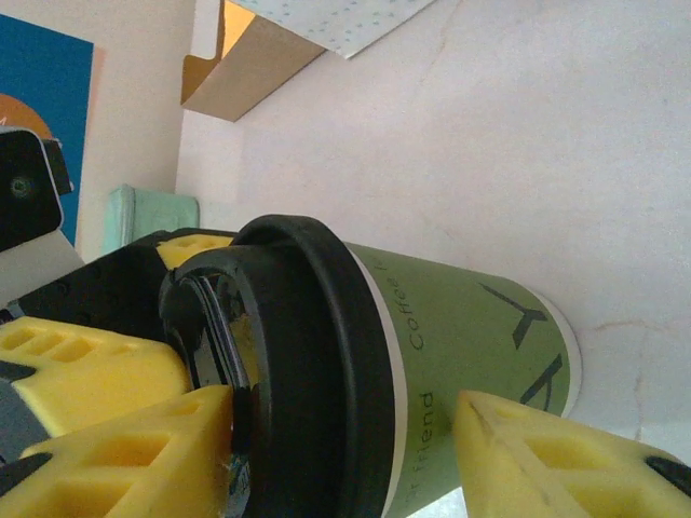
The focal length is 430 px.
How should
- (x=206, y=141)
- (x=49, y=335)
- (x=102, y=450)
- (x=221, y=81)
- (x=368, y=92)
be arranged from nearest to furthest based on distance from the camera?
(x=102, y=450), (x=49, y=335), (x=368, y=92), (x=221, y=81), (x=206, y=141)

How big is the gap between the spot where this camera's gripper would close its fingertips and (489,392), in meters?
0.035

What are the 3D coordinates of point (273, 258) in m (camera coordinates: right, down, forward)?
(-0.015, 0.000, 0.093)

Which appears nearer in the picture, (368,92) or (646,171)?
(646,171)

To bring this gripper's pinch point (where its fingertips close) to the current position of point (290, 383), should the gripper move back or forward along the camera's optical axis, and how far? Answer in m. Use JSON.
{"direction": "back", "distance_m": 0.018}

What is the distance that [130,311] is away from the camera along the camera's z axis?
0.195 m

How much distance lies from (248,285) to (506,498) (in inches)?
2.30

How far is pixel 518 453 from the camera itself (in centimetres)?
6.5

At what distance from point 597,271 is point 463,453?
3.65 inches

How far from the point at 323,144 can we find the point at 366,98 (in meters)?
0.052

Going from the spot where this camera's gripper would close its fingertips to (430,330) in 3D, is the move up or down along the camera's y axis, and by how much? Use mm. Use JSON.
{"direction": "up", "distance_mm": 17}

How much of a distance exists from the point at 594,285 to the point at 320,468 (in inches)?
4.70

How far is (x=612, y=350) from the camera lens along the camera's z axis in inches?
5.52

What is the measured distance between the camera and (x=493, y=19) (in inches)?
7.50

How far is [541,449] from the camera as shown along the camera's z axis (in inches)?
2.79

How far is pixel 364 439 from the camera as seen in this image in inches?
2.99

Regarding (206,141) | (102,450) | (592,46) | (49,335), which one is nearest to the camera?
(102,450)

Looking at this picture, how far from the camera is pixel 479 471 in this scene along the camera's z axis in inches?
3.13

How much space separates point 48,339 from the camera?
5.04 inches

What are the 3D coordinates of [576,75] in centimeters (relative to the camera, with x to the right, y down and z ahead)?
(8.7, -6.9, 15.8)

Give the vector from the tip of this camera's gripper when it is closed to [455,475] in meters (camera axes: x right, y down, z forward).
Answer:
(0.025, 0.017, 0.005)

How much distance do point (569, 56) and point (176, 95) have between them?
0.699 m

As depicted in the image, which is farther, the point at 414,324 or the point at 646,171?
the point at 646,171

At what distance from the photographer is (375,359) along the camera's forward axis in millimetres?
81

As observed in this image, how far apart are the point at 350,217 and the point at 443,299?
0.170 metres

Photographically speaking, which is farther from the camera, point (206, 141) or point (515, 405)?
point (206, 141)

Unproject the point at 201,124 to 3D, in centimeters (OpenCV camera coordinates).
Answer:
(-19.3, -18.2, 57.3)
